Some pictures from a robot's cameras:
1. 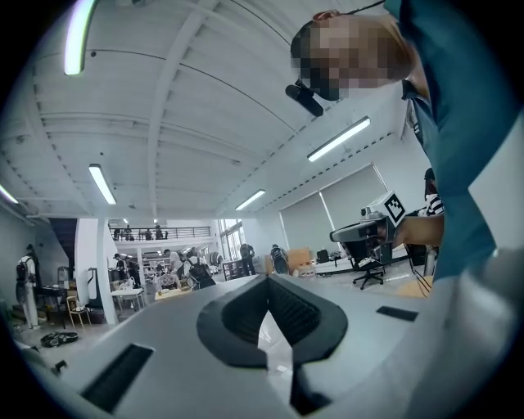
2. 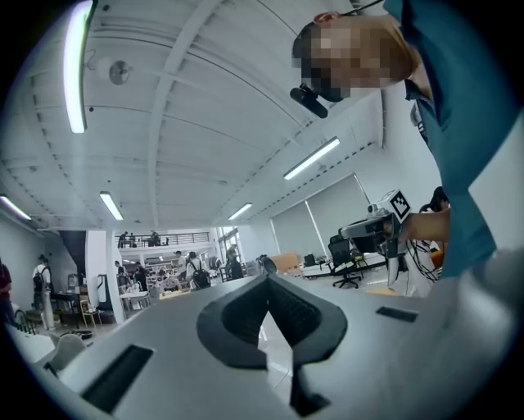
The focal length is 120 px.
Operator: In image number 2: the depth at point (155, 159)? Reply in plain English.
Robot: Point (155, 159) sits 4.4 ft from the camera.
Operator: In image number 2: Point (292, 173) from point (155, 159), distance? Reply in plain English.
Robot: The straight-line distance between point (292, 173) and point (155, 159) is 7.4 ft.
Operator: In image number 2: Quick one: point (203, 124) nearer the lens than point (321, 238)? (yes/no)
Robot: Yes.
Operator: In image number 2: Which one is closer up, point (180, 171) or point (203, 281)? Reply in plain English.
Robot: Weighing point (180, 171) against point (203, 281) for camera distance, the nearer is point (180, 171).
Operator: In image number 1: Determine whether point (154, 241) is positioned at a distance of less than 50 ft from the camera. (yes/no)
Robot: Yes.
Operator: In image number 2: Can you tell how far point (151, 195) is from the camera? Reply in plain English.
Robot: The z-distance from the camera to point (151, 195) is 6.1 ft.
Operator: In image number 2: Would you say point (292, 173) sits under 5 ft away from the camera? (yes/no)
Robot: No.
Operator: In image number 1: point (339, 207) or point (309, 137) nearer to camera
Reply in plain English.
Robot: Between point (339, 207) and point (309, 137), the lens is nearest to point (309, 137).
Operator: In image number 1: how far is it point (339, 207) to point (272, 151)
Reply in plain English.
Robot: distance from point (339, 207) to point (272, 151) is roughly 8.3 ft
